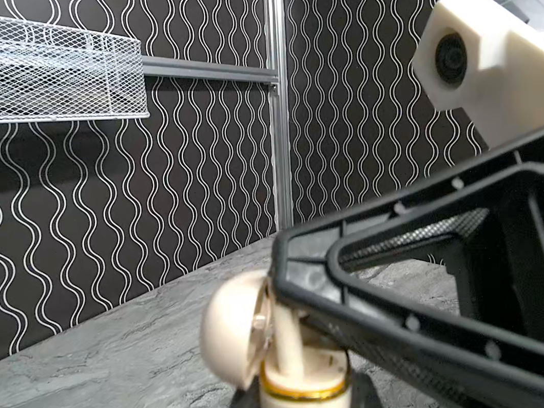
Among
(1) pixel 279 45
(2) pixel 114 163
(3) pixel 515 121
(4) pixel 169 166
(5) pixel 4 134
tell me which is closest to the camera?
(3) pixel 515 121

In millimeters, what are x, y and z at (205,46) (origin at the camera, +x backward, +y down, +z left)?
(-777, -326, 141)

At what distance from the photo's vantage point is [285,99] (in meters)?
0.934

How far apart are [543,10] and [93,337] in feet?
2.069

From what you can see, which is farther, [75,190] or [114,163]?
[114,163]

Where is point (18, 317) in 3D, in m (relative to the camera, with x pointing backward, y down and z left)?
(-0.582, 0.162, 0.383)

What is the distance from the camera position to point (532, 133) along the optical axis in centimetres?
8.6

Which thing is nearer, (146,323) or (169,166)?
(146,323)

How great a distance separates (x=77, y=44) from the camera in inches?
18.56

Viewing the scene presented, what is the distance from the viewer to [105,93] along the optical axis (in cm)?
50.5

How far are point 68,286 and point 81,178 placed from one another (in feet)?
0.563

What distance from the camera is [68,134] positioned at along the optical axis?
0.610 m

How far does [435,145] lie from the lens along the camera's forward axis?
0.686 m

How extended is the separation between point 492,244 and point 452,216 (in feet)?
0.068

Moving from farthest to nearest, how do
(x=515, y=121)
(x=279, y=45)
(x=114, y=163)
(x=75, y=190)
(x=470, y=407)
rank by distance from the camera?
(x=279, y=45) → (x=114, y=163) → (x=75, y=190) → (x=515, y=121) → (x=470, y=407)

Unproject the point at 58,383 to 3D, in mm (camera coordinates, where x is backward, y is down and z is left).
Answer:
(-473, 211, 264)

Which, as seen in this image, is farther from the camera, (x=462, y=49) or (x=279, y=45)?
(x=279, y=45)

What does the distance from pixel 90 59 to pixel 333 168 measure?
0.570 m

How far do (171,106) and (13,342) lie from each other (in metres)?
0.456

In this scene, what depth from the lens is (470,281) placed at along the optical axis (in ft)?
0.322

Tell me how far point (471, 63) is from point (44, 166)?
2.090ft

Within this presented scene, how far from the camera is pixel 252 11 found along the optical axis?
0.864 metres

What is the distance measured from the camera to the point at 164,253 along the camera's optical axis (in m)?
0.757
